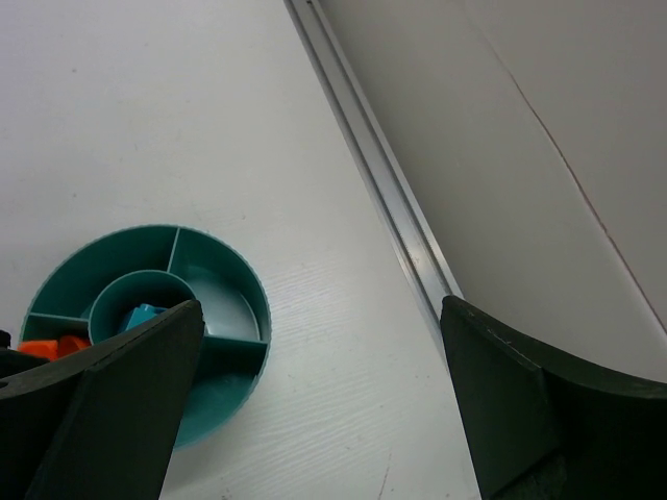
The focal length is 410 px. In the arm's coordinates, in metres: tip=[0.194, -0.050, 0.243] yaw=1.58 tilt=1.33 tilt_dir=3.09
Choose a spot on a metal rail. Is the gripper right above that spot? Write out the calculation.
Metal rail: pixel (386, 188)
Spot straight below the gripper: (272, 390)
Error right in the picture ≈ 0.119 m
Error up in the picture ≈ 0.229 m
Picture right, in the arm's axes = (cos(yaw), sin(yaw)) = (cos(1.58), sin(1.58)) = (-0.009, 1.000)
Picture up, in the arm's axes = (-sin(yaw), cos(yaw)) = (-1.000, -0.009)
Move = error right × picture right + error up × picture up = 0.119 × (-0.009, 1.000) + 0.229 × (-1.000, -0.009) = (-0.230, 0.117) m
Goal = tip + move = (0.194, -0.050) + (-0.230, 0.117) = (-0.036, 0.067) m
Length of the move = √((-0.230)² + 0.117²) = 0.258 m
Lined up (within 0.02 m)? 0.258 ≥ 0.02, so no
